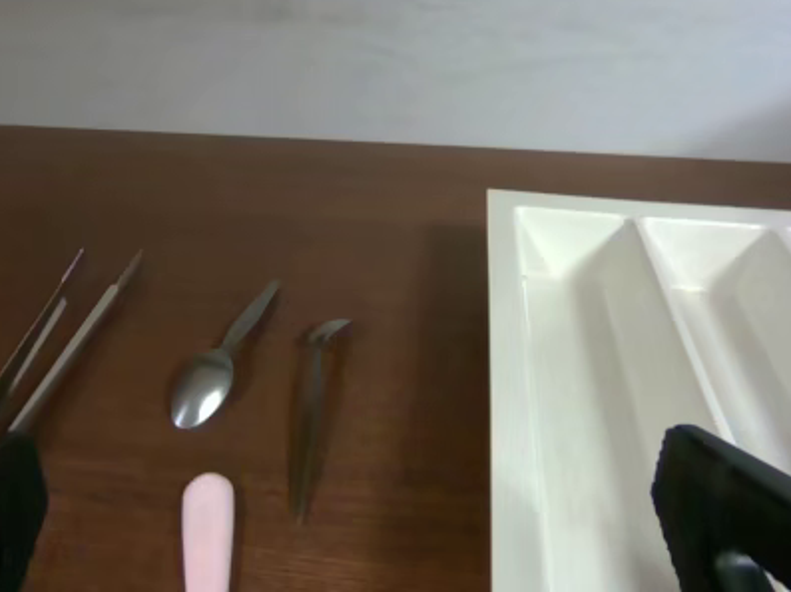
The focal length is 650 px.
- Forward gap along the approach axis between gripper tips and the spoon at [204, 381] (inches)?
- 7.8 inches
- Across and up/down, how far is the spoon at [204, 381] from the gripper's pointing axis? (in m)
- Left 0.078 meters / down 0.145 meters
